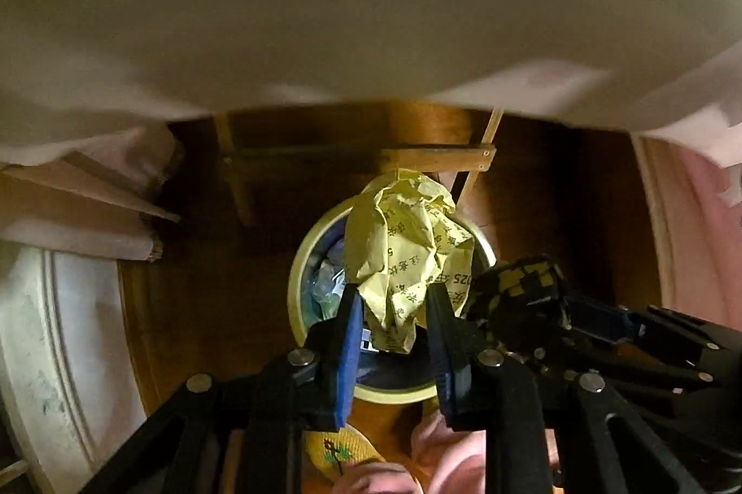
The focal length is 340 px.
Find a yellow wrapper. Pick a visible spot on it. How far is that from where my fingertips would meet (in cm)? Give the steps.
Where the fingertips would meet: at (388, 297), depth ≈ 13.1 cm
Yellow wrapper: at (404, 244), depth ≈ 11.8 cm
Ahead = object depth - fingertip depth = 11.8 - 13.1 = -1.3 cm
Right of the fingertips ≈ 0.6 cm
Down from the fingertips ≈ -2.3 cm
Straight-line distance = √(ahead² + right² + down²) = √((-1.3)² + 0.6² + (-2.3)²) = 2.7 cm
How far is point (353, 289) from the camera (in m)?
0.112
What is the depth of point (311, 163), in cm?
45.0
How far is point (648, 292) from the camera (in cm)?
44.4
